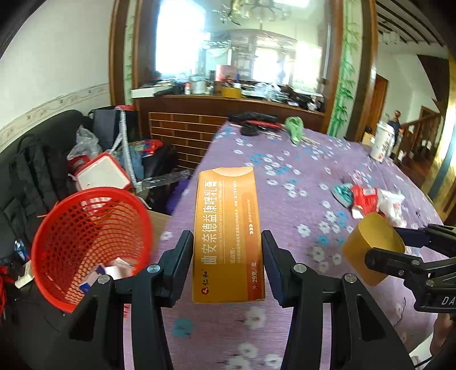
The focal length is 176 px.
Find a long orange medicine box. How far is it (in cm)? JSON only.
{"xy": [226, 236], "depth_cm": 11.3}
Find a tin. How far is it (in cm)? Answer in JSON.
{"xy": [357, 252], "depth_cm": 11.3}
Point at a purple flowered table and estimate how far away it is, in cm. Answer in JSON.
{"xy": [285, 176], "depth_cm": 38.8}
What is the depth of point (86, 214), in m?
0.24
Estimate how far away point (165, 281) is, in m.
0.07
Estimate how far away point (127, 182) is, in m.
0.63
